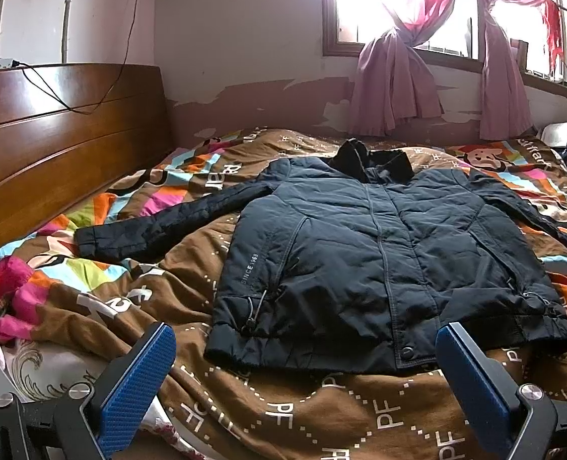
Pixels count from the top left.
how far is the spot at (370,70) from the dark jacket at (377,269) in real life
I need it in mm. About 1264mm
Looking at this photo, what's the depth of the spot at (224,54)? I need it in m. About 1.41m
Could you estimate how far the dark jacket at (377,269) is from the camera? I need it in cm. About 41cm
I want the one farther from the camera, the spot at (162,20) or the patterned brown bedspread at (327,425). The spot at (162,20)
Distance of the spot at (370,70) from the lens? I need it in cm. About 131cm
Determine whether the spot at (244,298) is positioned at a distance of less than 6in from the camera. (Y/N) N
